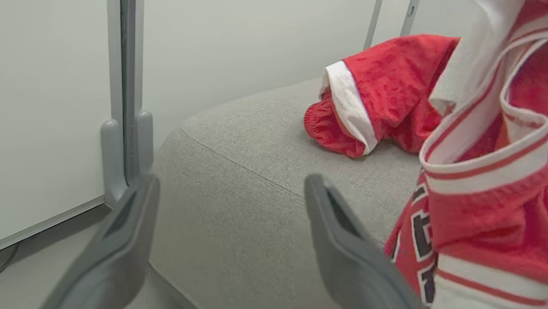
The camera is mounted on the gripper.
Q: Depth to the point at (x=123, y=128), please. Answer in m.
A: 0.756 metres
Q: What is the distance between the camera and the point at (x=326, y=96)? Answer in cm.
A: 44.4 centimetres
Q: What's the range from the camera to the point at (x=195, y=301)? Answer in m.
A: 0.513 metres
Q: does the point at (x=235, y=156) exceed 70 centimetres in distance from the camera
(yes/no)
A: no
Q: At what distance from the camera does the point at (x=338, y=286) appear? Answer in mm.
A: 79 millimetres
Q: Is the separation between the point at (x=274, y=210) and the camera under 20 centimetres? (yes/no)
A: no
